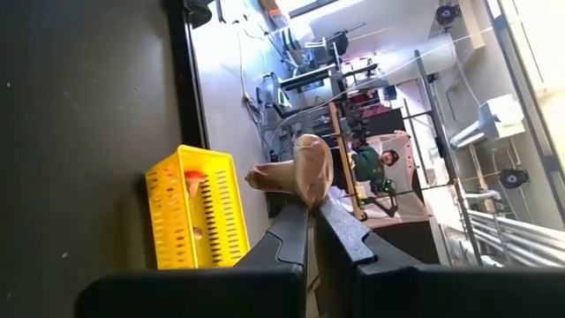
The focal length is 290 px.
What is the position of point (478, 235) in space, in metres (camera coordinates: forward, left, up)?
(3.803, -2.535, -1.006)

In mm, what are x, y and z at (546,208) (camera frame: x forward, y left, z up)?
(3035, -2752, -520)

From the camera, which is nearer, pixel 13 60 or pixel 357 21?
pixel 13 60

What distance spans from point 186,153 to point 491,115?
144.54 inches

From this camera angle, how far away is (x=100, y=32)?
30.1cm

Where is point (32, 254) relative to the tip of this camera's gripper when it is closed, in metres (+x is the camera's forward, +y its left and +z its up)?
(0.090, 0.191, -0.048)

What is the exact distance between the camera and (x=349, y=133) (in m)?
3.45

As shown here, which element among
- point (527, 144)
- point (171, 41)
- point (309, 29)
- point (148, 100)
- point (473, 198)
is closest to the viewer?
point (148, 100)

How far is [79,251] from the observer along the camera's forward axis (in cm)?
23.0

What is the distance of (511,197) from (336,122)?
240.2cm

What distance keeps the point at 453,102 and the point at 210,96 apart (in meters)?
3.65

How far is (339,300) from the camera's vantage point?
2.81 inches

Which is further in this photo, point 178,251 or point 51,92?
point 178,251

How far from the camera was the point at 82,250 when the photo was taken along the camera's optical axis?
9.17 inches

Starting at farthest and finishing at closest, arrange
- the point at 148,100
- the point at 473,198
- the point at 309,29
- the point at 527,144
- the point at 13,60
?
the point at 309,29
the point at 473,198
the point at 527,144
the point at 148,100
the point at 13,60

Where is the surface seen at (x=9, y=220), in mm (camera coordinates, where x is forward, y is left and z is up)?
(191, 189, -40)

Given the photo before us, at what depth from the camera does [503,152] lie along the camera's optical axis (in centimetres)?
356.6

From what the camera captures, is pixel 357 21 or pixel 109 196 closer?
pixel 109 196

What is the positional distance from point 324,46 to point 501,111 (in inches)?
133.15

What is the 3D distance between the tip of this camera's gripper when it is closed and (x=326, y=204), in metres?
0.01

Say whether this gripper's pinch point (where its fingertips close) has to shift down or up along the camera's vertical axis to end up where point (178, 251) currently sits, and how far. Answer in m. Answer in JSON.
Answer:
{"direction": "down", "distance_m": 0.072}

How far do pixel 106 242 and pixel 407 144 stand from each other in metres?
4.11

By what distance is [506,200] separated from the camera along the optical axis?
3616 mm

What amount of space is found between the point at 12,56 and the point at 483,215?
15.095ft

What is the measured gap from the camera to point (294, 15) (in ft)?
18.31

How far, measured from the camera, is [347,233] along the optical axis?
74 millimetres

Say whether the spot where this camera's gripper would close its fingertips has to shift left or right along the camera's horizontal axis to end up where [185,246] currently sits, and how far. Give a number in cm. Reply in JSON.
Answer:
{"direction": "left", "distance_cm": 11.2}
